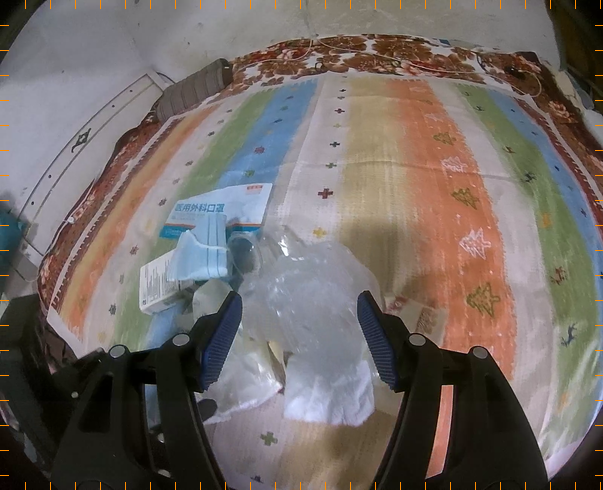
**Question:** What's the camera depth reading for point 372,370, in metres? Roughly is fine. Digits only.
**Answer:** 0.13

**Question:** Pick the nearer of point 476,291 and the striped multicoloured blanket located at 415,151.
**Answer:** point 476,291

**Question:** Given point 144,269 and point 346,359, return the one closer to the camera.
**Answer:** point 346,359

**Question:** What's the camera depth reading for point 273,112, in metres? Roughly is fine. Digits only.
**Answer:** 0.49

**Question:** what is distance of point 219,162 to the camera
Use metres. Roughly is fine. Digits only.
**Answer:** 0.43

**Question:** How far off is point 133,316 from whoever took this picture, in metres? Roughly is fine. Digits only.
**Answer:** 0.27

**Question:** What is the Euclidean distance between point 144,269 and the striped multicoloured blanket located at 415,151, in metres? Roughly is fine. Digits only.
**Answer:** 0.44

